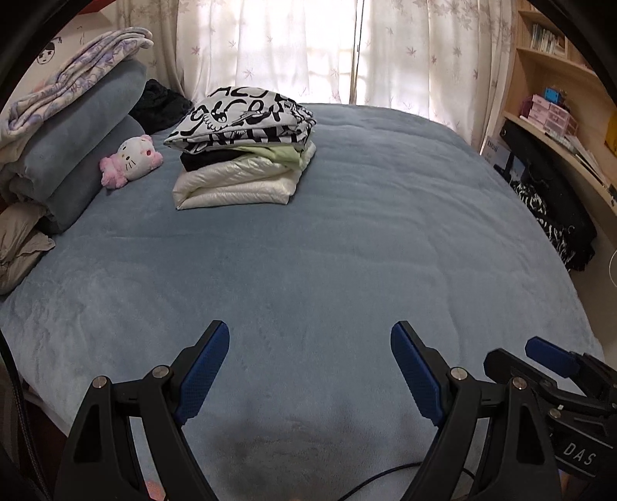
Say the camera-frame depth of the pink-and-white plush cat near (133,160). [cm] 56.1
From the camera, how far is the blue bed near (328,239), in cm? 40.2
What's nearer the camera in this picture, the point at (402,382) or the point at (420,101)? point at (402,382)
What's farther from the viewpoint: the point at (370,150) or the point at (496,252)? point at (370,150)
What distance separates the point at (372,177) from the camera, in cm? 54.4
